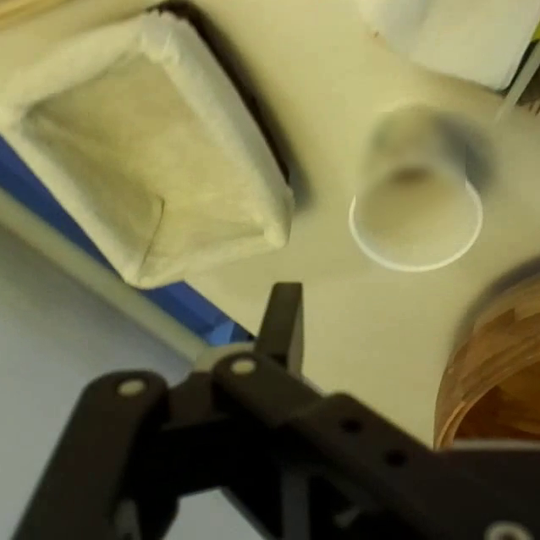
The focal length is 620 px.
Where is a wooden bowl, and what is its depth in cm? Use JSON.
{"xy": [523, 337], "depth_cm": 45.8}
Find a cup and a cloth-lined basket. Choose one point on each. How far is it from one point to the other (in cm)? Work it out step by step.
Cup: pixel (416, 219), depth ≈ 54.2 cm
Cloth-lined basket: pixel (159, 159), depth ≈ 50.7 cm
Gap in the image plane ≈ 21.8 cm
Depth gap = 54.2 − 50.7 = 3.5 cm
Straight-line distance = √(gap in the image plane² + depth gap²) = √(21.8² + 3.5²) = 22.1 cm
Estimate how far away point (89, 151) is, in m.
0.473
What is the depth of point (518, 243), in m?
0.561
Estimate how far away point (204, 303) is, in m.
0.635
